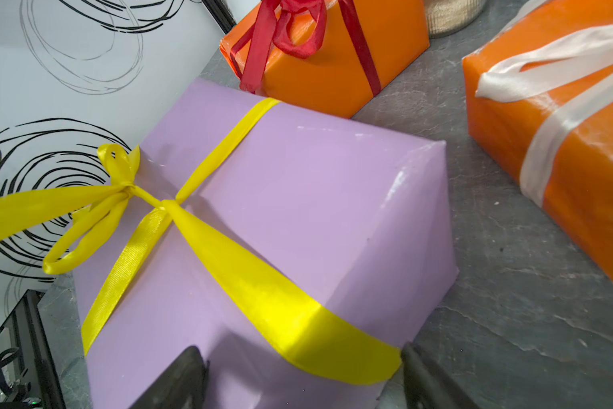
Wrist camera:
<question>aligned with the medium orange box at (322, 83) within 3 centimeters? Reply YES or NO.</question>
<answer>NO</answer>
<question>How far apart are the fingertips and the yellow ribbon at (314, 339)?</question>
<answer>approximately 1 centimeter</answer>
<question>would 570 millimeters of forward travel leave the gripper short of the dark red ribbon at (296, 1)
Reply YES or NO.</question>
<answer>NO</answer>
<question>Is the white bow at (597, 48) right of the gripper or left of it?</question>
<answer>right</answer>
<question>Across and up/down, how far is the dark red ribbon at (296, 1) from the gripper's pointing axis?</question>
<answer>1 centimeter to the left, 13 centimeters up</answer>
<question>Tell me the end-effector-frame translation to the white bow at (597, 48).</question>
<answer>14 centimeters right, 9 centimeters up, 9 centimeters forward</answer>
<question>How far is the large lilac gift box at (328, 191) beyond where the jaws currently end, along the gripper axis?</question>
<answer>approximately 4 centimeters</answer>
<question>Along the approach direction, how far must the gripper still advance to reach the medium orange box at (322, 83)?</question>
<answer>approximately 23 centimeters</answer>
